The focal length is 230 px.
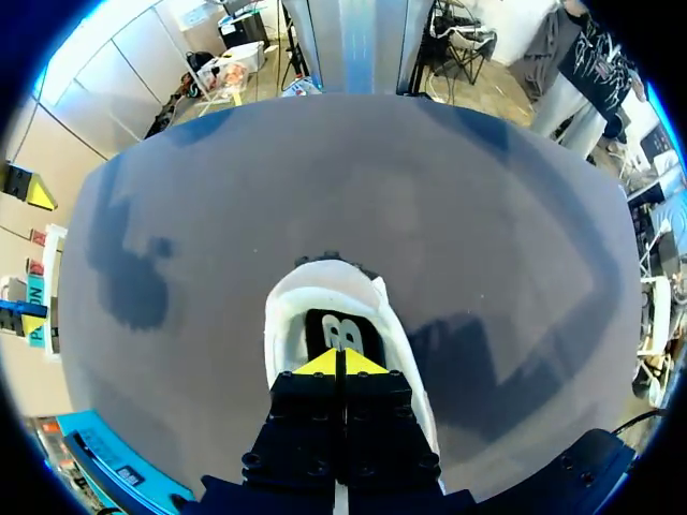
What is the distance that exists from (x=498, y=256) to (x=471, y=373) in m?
0.128

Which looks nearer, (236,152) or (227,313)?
(227,313)

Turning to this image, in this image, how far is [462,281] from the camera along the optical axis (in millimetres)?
204

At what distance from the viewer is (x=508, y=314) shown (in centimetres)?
19.3

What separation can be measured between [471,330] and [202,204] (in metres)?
0.341

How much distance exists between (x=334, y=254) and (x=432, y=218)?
10.8 centimetres

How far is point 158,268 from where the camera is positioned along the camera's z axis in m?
0.228

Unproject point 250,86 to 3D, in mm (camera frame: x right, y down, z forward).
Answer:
(-761, -1472, 1352)

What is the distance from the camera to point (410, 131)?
0.244 meters

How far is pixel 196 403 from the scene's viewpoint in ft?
0.628

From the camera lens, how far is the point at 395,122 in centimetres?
24.8

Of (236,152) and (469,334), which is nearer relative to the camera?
(469,334)

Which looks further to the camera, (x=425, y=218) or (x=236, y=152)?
(x=236, y=152)

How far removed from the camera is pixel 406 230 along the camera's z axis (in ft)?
0.715

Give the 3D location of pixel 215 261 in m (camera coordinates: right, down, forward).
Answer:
(-0.140, -0.002, 0.224)

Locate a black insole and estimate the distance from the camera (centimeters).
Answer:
(317, 325), 12.5 centimeters

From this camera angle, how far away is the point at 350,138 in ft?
0.806

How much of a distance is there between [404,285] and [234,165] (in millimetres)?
248
